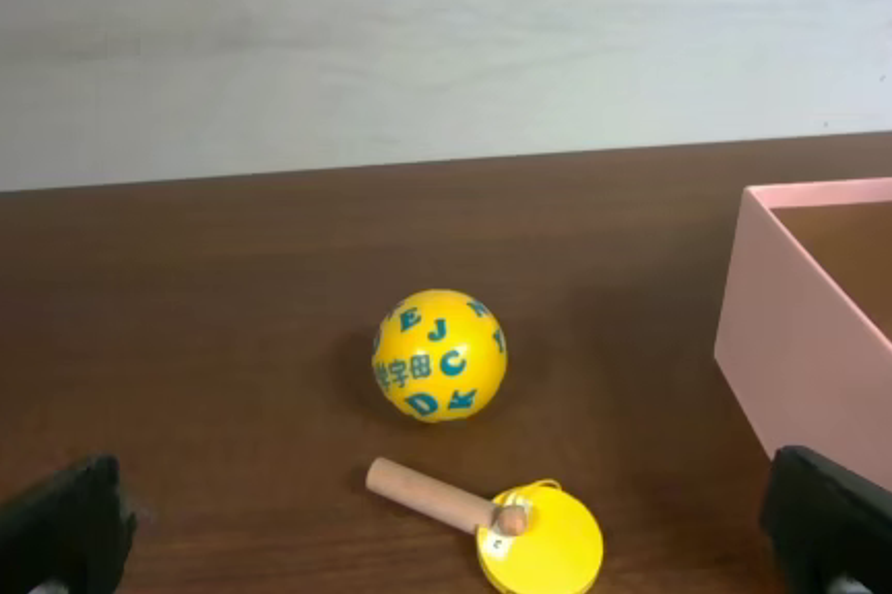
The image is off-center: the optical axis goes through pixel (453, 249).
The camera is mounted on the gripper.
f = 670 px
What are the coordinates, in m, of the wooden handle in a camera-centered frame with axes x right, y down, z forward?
[0.005, 0.108, 0.274]

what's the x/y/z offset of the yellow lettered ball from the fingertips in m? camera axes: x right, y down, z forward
[-0.006, 0.014, 0.224]

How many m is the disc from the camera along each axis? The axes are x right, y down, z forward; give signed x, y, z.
[0.033, 0.121, 0.256]

